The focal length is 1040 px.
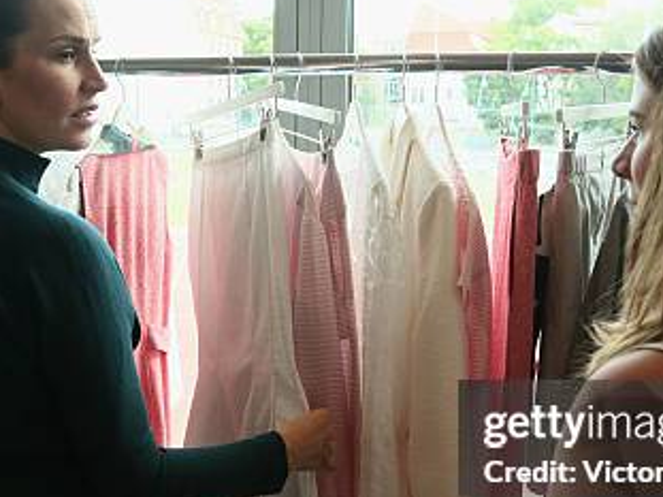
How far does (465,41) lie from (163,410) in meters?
1.34

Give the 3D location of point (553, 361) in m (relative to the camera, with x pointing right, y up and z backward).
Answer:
(0.31, -0.16, -1.44)

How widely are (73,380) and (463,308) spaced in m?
0.54

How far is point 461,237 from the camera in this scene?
142 centimetres

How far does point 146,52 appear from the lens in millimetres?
2959

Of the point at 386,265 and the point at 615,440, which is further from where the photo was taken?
the point at 386,265

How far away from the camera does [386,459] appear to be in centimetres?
143

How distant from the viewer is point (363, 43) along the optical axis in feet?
8.79

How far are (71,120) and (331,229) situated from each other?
395 millimetres

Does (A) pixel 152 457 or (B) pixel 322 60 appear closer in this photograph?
(A) pixel 152 457

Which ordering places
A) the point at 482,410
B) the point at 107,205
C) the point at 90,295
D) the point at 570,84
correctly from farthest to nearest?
the point at 570,84, the point at 107,205, the point at 482,410, the point at 90,295

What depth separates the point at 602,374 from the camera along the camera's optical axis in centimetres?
74

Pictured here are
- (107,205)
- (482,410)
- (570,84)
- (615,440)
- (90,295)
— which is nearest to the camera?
(615,440)

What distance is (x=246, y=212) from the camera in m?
1.52

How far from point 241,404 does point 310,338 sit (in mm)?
146

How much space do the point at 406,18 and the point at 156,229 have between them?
1185 mm

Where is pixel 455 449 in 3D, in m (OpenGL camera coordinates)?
(0.17, -0.27, -1.40)

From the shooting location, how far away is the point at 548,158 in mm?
2038

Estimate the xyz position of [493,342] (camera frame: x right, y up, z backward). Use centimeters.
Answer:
(24, -14, -151)

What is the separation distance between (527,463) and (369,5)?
5.17ft

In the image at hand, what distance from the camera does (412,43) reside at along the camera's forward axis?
8.62ft

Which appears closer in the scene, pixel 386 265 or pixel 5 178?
pixel 5 178

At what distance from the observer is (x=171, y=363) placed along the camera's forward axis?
1.73 m
